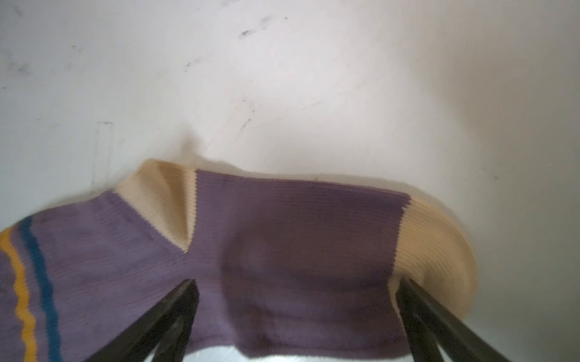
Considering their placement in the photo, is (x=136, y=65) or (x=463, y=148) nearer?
(x=463, y=148)

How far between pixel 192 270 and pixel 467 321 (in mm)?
153

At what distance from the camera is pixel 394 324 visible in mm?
105

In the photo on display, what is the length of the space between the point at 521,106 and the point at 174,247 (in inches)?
8.17

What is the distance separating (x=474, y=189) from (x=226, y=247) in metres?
0.14

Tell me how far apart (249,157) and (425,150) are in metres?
0.10

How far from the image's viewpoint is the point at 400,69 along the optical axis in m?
0.12

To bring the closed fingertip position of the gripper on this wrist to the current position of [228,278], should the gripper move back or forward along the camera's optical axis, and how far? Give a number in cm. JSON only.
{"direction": "forward", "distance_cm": 2.4}

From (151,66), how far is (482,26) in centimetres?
20.0

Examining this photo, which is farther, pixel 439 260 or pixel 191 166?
pixel 191 166

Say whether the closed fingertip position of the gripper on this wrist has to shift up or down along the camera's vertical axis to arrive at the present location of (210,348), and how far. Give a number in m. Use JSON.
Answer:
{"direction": "down", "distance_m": 0.046}

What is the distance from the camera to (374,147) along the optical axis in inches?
4.50

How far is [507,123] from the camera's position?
10.8 cm

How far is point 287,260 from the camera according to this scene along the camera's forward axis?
0.371 ft

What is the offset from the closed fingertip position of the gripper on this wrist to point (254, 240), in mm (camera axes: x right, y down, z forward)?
(-23, -16, 22)

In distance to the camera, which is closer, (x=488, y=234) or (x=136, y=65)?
(x=488, y=234)

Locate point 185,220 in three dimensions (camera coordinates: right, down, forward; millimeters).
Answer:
(-66, 25, 121)

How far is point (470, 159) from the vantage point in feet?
0.36

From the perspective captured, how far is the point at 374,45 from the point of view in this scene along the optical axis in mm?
118

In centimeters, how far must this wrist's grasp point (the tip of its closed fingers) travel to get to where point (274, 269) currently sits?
2.3

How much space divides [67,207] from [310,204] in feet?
0.51

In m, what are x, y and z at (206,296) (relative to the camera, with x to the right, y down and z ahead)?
(-0.041, 0.051, 0.092)

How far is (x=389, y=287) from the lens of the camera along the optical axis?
10.8cm

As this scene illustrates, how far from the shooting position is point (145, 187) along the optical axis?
0.380ft

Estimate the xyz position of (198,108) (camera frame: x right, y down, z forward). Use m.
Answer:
(-0.061, -0.040, 0.127)
